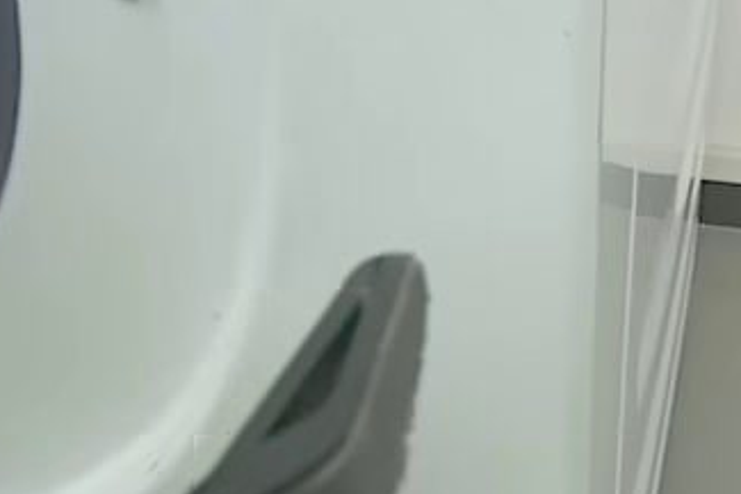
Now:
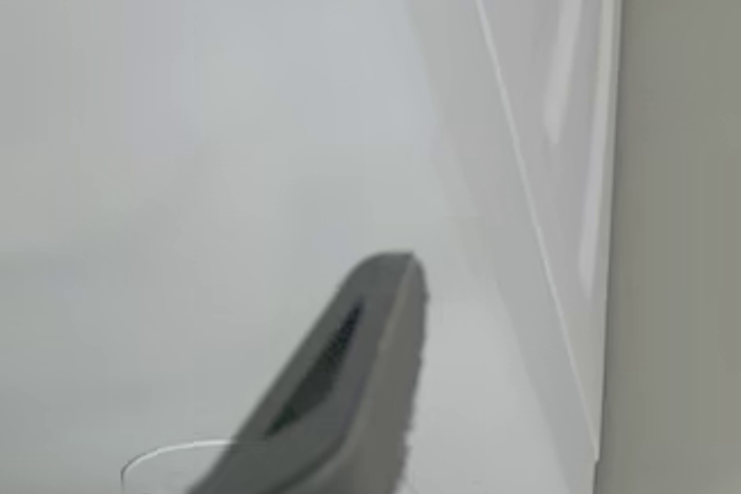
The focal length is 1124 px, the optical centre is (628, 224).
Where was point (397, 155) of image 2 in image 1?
out of view
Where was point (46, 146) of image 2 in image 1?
out of view
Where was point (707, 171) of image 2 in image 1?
out of view
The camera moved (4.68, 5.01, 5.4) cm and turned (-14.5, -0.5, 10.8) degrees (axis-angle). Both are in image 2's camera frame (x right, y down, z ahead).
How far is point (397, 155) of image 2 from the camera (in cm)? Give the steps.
Match in image 1: out of view, so can't triangulate
Depth ≈ 27.8 cm
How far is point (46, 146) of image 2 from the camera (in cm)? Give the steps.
Match in image 1: out of view, so can't triangulate
Depth ≈ 27.7 cm
